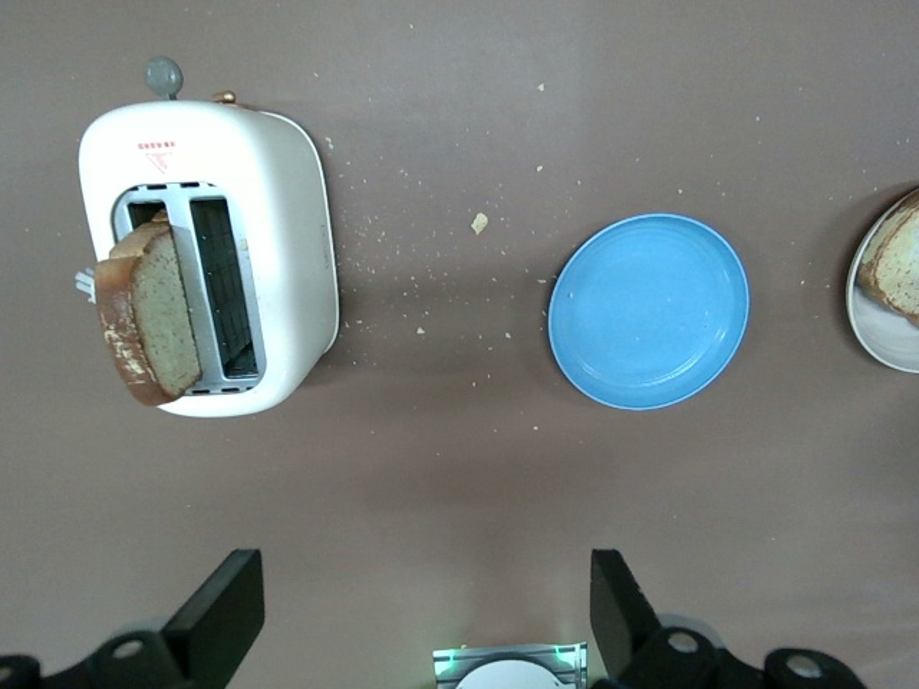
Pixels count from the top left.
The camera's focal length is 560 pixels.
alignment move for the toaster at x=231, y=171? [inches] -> Left by 6 inches, up by 6 inches
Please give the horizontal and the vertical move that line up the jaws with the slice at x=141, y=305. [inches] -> Left by 7 inches, up by 3 inches
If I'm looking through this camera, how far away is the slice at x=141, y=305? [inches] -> About 13 inches
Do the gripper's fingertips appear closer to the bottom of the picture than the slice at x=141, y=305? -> Yes
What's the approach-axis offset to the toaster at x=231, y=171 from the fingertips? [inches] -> About 8 inches
